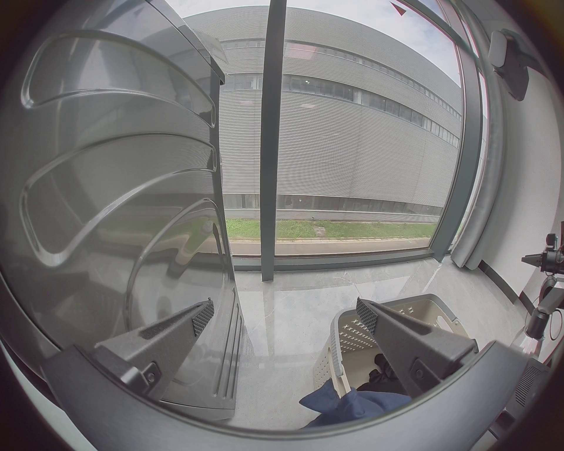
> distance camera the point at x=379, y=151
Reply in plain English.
In camera coordinates, the point at x=379, y=151 has a depth of 694 mm.
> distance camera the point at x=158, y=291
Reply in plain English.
In camera coordinates, the point at x=158, y=291 has a depth of 120 mm.
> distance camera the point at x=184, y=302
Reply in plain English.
In camera coordinates, the point at x=184, y=302 has a depth of 166 mm.
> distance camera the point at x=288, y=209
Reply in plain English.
In camera coordinates, the point at x=288, y=209 has a depth of 819 mm.
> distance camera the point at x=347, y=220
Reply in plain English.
In camera coordinates, the point at x=347, y=220 has a depth of 882 mm.
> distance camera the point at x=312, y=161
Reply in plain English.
In camera coordinates, the point at x=312, y=161 has a depth of 710 mm.
